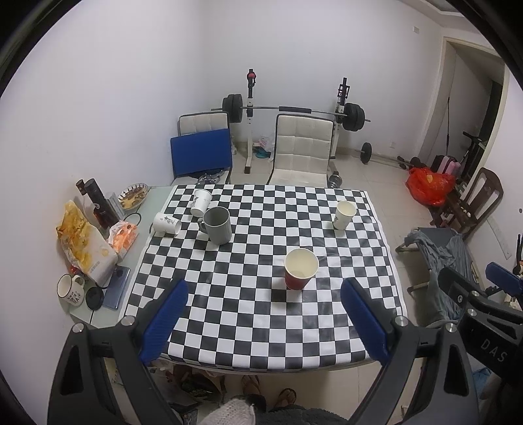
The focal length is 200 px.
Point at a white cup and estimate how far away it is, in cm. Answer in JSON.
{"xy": [345, 210], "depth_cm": 68.0}
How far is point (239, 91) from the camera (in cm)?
194.1
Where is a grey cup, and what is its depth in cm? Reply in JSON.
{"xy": [215, 216], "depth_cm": 64.7}
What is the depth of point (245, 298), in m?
0.55
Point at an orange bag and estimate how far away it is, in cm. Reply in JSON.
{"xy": [427, 186], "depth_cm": 174.2}
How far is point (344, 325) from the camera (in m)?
0.48
